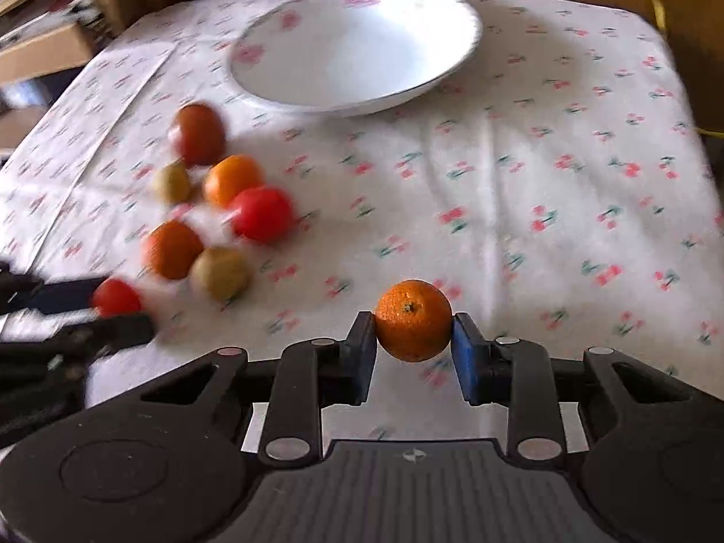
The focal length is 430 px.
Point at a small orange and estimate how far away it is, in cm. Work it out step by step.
Location: (413, 321)
Edges: (408, 280), (419, 362)
Size in pixels = sqrt((419 - 408)**2 + (362 - 280)**2) = 83 px
Real size ~ 2.9 cm
Depth = focal length * real size / size in pixels = 430 * 2.9 / 83 = 15.0 cm
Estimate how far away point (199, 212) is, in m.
0.232
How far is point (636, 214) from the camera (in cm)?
20.8
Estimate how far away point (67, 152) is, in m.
0.272
